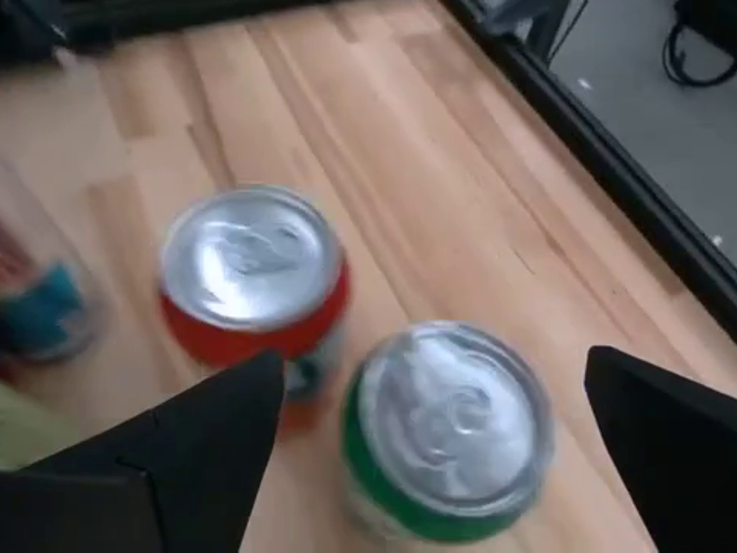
(1) How much is the width of the green can? Use meters. Reply in plain English.
Solution: About 0.060 m.
